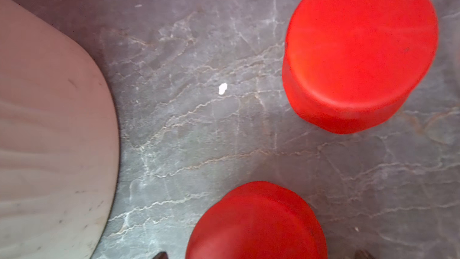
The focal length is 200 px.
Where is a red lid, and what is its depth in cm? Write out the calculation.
Location: (362, 37)
Opposite edges: (299, 4), (410, 91)
Apparent span = √((410 - 299)² + (91 - 4)²) = 141 px
Actual span ≈ 6.1 cm
Depth = focal length · actual span / apparent span = 200 · 6.1 / 141 = 8.7 cm
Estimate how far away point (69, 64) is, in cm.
12.7
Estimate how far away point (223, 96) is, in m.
0.134
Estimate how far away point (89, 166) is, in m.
0.123
